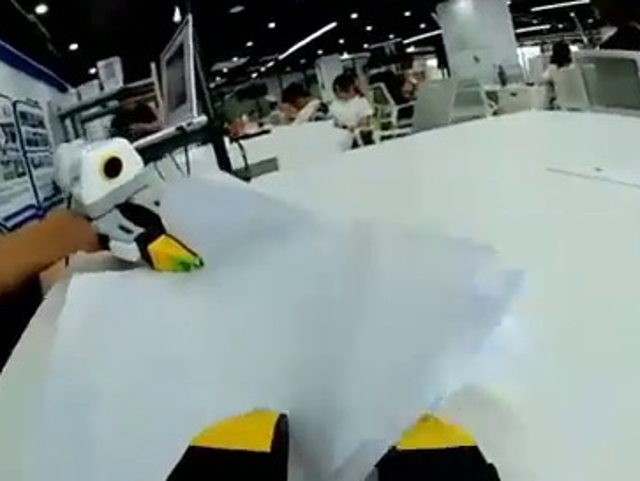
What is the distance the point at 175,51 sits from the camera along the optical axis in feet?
2.633

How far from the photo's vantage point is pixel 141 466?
0.387ft

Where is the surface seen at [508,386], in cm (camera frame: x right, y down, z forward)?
(7.1, 5.6, 12.0)

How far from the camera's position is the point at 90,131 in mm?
4639

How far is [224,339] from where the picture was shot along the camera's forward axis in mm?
197

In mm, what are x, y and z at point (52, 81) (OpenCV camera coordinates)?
(-3756, -2221, 3822)

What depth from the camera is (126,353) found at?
20.4 cm

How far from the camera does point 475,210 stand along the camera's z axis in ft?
0.976

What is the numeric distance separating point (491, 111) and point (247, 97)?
3.574 meters

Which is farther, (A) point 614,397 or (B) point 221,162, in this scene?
(B) point 221,162

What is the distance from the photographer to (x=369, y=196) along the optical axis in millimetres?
403

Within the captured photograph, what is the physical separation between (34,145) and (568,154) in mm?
4218

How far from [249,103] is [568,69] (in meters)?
4.286

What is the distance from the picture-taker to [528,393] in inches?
4.47

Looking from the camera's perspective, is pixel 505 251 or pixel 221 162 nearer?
pixel 505 251

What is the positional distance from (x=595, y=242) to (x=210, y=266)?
28.7cm

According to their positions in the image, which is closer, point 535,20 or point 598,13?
point 598,13

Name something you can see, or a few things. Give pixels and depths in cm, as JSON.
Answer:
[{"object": "papers", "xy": [244, 330], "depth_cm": 19.9}]
